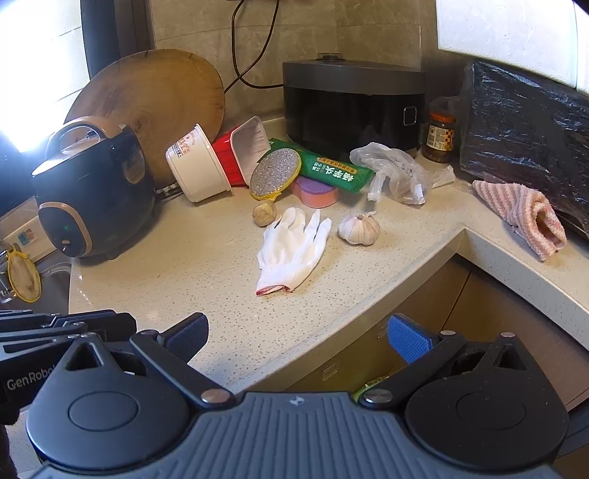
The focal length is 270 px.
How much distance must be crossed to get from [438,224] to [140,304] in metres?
0.453

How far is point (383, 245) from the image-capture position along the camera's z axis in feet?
1.223

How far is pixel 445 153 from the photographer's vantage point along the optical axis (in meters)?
0.584

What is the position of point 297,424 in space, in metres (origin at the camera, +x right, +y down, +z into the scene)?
(0.001, 0.037, 0.047)

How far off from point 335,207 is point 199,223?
0.764 feet

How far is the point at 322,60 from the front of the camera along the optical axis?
1.855ft

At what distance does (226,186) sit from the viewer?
0.486 meters

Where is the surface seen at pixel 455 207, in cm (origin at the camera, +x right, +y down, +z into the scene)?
(29.4, -6.1, 44.3)

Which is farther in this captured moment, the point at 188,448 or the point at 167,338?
the point at 167,338

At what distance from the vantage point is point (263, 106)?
2.452 feet

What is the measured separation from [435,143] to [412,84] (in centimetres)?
17.7

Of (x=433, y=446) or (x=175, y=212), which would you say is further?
(x=175, y=212)

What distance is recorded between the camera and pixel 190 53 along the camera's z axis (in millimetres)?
489

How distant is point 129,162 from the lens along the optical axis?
0.354m

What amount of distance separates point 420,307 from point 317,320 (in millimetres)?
243

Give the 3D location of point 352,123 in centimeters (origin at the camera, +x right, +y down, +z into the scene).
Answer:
(11.4, -23.1, 50.9)

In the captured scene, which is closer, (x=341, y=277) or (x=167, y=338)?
(x=167, y=338)

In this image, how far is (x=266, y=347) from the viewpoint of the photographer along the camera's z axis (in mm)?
261

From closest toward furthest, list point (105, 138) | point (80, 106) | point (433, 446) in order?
point (433, 446), point (105, 138), point (80, 106)

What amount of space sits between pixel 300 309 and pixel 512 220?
1.268 ft

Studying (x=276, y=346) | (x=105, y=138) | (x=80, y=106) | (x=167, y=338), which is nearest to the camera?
(x=167, y=338)

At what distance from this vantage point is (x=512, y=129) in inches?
14.26

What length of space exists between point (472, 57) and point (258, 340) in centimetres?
56.7
